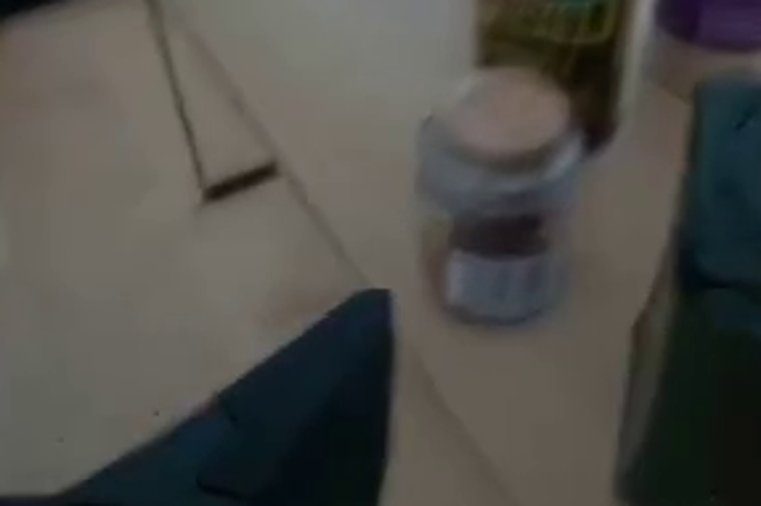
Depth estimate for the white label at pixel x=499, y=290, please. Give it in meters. 0.211 m.
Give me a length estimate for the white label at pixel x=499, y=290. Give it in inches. About 1.1 in.
